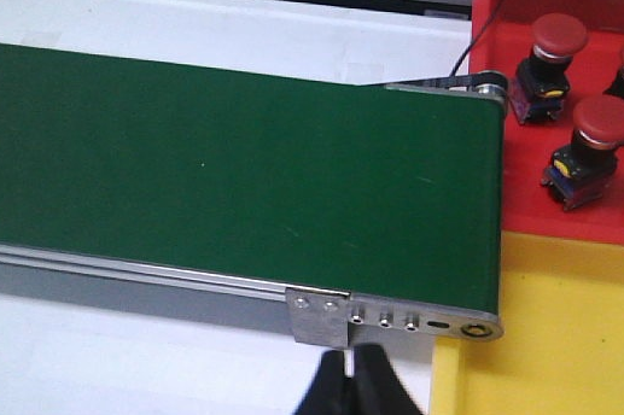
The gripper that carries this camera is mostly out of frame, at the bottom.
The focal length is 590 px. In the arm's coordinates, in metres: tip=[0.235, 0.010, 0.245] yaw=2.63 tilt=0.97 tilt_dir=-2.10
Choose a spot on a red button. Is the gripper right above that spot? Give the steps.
Red button: at (559, 34)
Where the gripper would land: below the image
Offset right in the image ~ 0.141 m
Offset up in the image ~ 0.295 m
Image right, in the arm's axes = (cos(yaw), sin(yaw)) = (cos(2.63), sin(2.63)) = (-0.872, 0.490)
Image up, in the arm's axes = (-sin(yaw), cos(yaw)) = (-0.490, -0.872)
Move = offset right * image right + offset up * image up = 0.141 * (-0.872, 0.490) + 0.295 * (-0.490, -0.872) = (-0.268, -0.188) m
New position = tip + move = (0.235, 0.010) + (-0.268, -0.188) = (-0.033, -0.178) m
Distance to move = sqrt((-0.268)**2 + (-0.188)**2) = 0.327 m
Lined up (within 0.02 m)? 0.327 >= 0.02, so no
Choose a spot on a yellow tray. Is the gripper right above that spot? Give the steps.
Yellow tray: at (596, 414)
Where the gripper would land: below the image
Offset right in the image ~ 0.136 m
Offset up in the image ~ 0.068 m
Image right, in the arm's axes = (cos(yaw), sin(yaw)) = (cos(2.63), sin(2.63)) = (-0.872, 0.490)
Image up, in the arm's axes = (-sin(yaw), cos(yaw)) = (-0.490, -0.872)
Move = offset right * image right + offset up * image up = 0.136 * (-0.872, 0.490) + 0.068 * (-0.490, -0.872) = (-0.152, 0.007) m
New position = tip + move = (0.235, 0.010) + (-0.152, 0.007) = (0.083, 0.017) m
Distance to move = sqrt((-0.152)**2 + 0.007**2) = 0.152 m
Lined up (within 0.02 m)? 0.152 >= 0.02, so no
